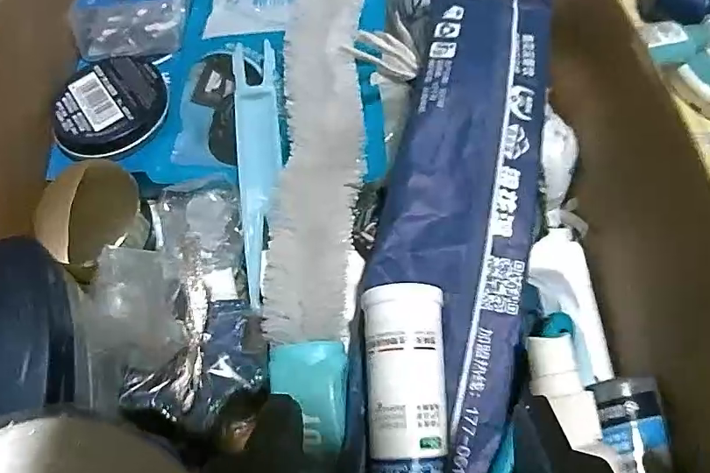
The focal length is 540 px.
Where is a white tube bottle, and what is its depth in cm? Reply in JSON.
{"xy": [402, 408], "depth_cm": 15.1}
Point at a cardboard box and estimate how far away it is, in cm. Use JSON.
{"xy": [620, 75], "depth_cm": 19.6}
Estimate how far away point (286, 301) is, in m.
0.170
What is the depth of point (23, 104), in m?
0.175
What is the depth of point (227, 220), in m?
0.198
